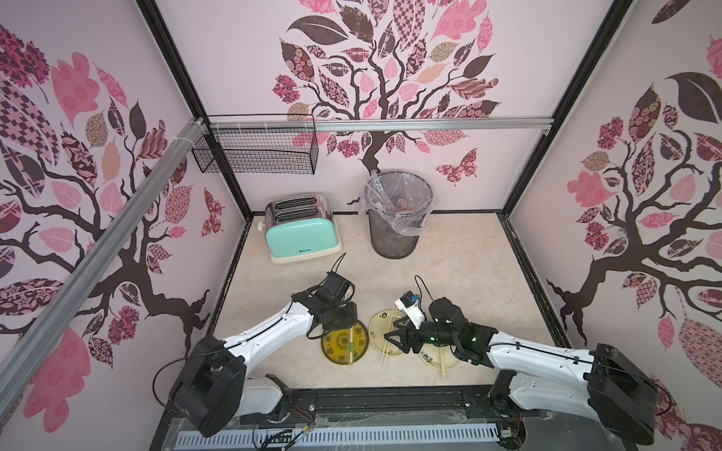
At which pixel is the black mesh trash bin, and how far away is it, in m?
(398, 203), 1.096 m
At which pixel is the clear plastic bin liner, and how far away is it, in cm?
(406, 199), 105.9 cm
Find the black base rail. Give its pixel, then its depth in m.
(296, 407), 0.740 m
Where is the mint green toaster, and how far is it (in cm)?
(299, 227), 94.2 cm
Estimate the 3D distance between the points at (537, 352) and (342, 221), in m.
0.862
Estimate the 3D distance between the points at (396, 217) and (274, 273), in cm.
51.9
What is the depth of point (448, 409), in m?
0.751
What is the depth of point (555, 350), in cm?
50.7
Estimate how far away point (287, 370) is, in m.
0.826
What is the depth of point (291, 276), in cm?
101.5
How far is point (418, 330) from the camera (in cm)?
70.8
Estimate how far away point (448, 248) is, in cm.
112.1
